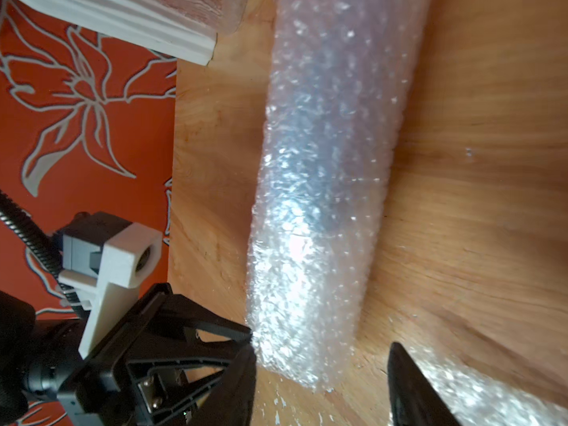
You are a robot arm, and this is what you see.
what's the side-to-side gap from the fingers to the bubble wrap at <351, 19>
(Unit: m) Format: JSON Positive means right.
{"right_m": 0.011}
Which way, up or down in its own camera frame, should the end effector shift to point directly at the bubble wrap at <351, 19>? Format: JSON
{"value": "up"}
